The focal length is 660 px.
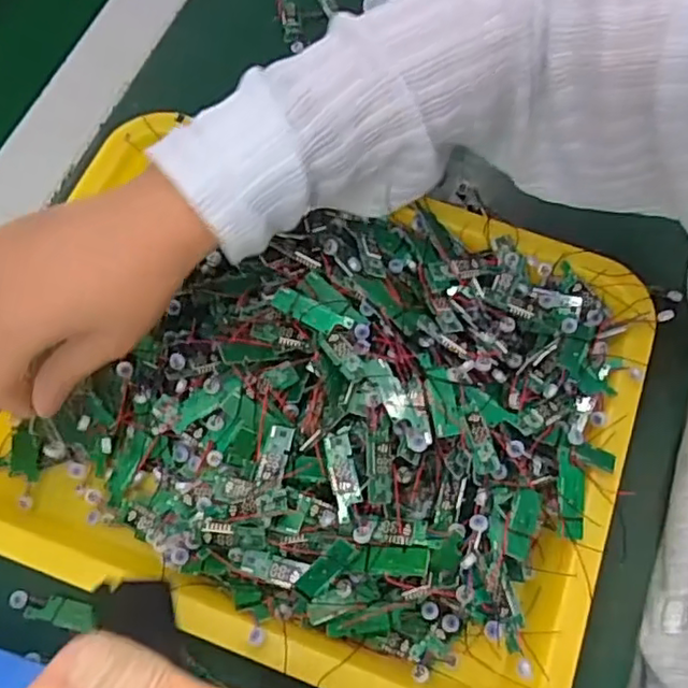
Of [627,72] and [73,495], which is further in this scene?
[73,495]

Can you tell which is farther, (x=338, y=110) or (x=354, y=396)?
(x=354, y=396)

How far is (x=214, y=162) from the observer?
272 millimetres

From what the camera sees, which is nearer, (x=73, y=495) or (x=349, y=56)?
(x=349, y=56)

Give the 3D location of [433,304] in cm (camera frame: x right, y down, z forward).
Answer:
(4.7, -2.0, 34.2)

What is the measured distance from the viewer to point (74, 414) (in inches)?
13.32

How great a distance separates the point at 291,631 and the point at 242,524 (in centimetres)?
5.4

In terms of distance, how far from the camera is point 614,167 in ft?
1.059

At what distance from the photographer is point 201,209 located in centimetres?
27.4

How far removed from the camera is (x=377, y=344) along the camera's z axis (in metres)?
0.335

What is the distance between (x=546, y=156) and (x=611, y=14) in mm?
88

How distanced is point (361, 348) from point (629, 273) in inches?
6.24

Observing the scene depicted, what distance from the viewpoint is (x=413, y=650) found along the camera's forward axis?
1.002ft

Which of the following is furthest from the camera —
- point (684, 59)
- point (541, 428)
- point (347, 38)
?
point (541, 428)

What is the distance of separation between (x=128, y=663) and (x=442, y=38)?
0.882ft

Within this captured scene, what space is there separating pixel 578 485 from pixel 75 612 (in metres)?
0.253

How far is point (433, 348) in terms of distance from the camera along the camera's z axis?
329mm

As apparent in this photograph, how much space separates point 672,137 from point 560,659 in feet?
0.758

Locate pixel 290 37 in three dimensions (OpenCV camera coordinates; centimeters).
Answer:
(-3.7, -21.5, 47.6)

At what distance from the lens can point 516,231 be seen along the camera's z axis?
37.8 centimetres

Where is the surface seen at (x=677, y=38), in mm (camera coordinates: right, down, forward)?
(128, -117, 257)

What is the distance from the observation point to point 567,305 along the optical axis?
0.363 m

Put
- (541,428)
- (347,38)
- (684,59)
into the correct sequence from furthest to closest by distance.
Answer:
(541,428) → (347,38) → (684,59)
